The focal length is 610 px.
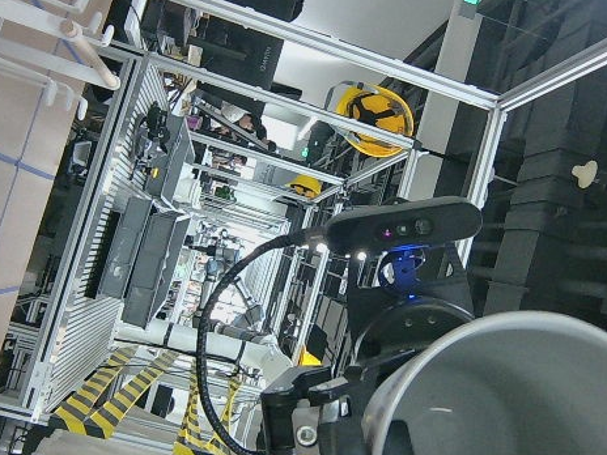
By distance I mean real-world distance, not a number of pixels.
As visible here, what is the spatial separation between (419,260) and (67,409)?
188.5cm

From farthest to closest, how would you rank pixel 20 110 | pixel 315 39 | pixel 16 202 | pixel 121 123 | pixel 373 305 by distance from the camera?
pixel 121 123 → pixel 315 39 → pixel 16 202 → pixel 20 110 → pixel 373 305

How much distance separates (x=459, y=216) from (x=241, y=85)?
1.676 meters

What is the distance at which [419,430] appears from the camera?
0.676 feet

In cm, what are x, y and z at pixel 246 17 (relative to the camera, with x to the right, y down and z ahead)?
(-12.3, -45.4, 132.5)

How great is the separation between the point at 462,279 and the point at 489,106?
112.9 cm

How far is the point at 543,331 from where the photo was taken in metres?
0.157

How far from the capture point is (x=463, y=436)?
0.670 feet

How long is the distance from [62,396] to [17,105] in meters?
1.394

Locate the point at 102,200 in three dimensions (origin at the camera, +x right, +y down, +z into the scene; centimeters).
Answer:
(-60.4, -8.0, 184.8)

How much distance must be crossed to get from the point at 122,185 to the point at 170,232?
0.220 metres

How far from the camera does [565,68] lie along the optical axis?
106.2 centimetres

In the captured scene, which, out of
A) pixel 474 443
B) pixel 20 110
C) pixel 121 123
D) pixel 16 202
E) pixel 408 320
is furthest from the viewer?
pixel 121 123

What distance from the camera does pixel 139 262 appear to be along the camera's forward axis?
2.055 meters

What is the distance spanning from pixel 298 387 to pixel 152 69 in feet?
6.047

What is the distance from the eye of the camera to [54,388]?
194.2 cm

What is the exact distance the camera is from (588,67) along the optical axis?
1.009 metres

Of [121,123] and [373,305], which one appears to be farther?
[121,123]

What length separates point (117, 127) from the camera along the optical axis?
1.804 metres

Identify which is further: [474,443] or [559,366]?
[474,443]

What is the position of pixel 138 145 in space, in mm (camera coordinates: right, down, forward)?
(-552, -273, 2049)

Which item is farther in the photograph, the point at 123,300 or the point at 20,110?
the point at 123,300

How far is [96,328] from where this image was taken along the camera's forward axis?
2.370 metres
